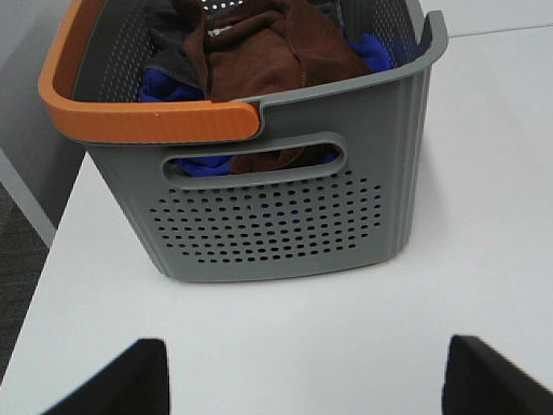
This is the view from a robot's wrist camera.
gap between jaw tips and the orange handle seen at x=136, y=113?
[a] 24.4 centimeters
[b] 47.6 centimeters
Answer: [a]
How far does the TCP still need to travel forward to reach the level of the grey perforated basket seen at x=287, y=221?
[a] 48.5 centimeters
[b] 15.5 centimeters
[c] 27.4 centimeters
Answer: [c]
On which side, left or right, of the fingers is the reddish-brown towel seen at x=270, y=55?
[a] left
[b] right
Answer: [a]
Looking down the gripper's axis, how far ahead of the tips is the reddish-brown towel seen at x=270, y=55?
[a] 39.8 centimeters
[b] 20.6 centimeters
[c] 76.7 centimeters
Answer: [a]
